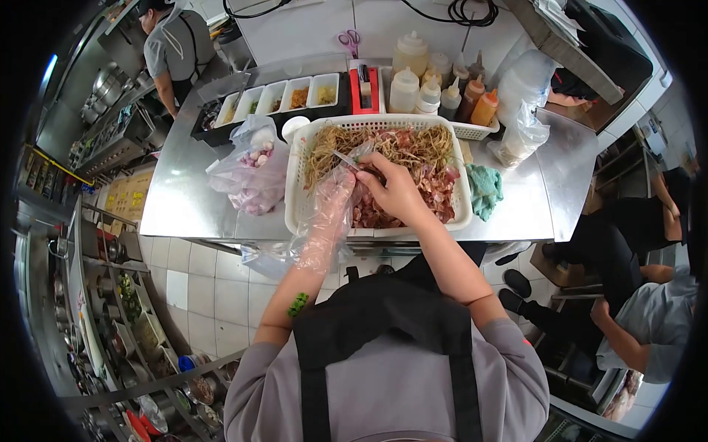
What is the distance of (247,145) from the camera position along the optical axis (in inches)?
18.87

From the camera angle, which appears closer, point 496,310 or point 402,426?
point 402,426

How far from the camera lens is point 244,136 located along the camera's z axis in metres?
0.463

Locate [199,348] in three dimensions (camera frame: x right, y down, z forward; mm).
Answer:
(-1163, 943, 1204)

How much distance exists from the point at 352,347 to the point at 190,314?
5.538ft

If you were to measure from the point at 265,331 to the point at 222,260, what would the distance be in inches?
48.47

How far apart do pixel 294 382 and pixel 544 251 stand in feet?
5.193

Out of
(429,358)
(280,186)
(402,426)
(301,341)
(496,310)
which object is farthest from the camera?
(280,186)

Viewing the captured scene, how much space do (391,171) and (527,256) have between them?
4.440 feet

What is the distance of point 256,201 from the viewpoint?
0.494 meters

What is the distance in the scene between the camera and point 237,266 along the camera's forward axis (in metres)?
1.303

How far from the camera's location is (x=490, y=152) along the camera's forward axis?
532mm

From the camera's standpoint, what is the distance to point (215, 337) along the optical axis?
47.39 inches

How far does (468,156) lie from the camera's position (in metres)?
0.515

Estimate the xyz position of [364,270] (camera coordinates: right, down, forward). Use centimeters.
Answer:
(5.9, 27.2, 122.8)

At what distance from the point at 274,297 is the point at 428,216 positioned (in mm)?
284

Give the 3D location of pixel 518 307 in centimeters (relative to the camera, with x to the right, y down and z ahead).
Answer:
(97.1, 50.8, 100.9)

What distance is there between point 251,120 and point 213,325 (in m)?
1.444

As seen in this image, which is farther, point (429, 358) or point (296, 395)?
point (429, 358)

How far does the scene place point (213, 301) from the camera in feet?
4.196

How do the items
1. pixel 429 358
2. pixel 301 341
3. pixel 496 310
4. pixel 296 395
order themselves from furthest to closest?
pixel 496 310, pixel 301 341, pixel 429 358, pixel 296 395

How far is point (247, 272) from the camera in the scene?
4.303 feet
